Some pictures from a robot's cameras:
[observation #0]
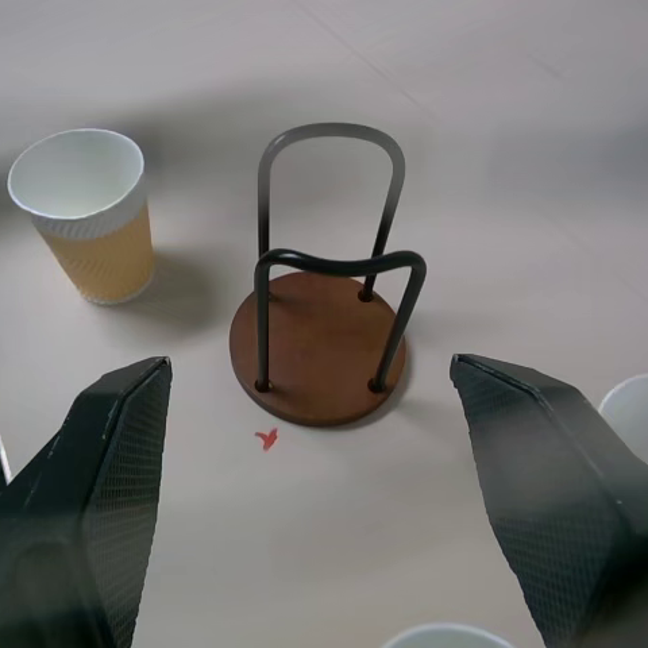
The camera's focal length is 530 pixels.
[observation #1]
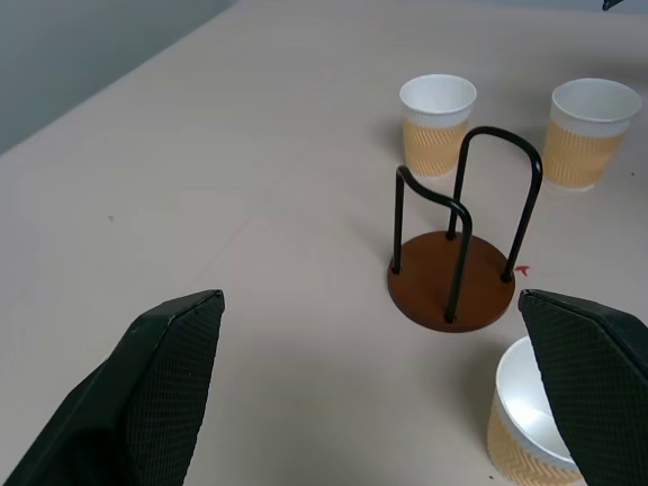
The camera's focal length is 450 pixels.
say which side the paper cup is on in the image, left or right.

Right

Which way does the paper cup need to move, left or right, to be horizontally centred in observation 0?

Right

